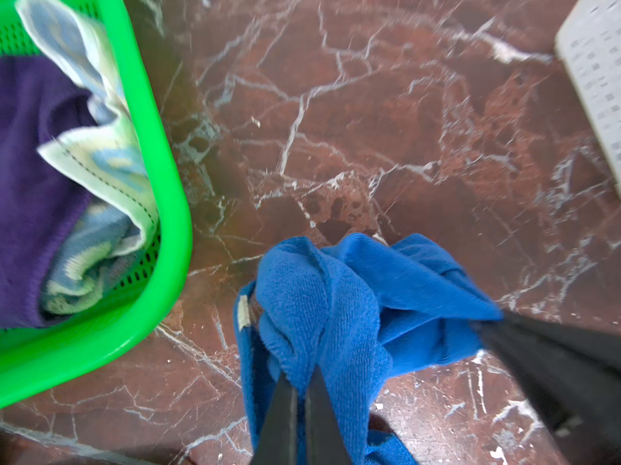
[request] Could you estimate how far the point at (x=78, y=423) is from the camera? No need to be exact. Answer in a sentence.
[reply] The estimated depth of the point at (x=78, y=423) from the camera is 8 inches.
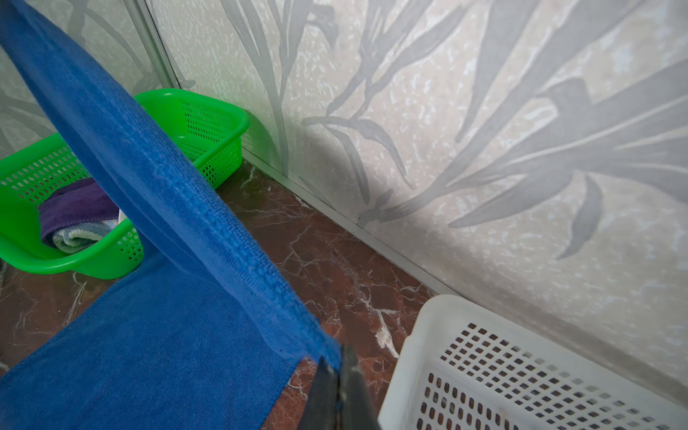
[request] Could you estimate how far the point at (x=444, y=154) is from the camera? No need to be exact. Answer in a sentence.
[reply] The estimated depth of the point at (x=444, y=154) from the camera is 11 inches.
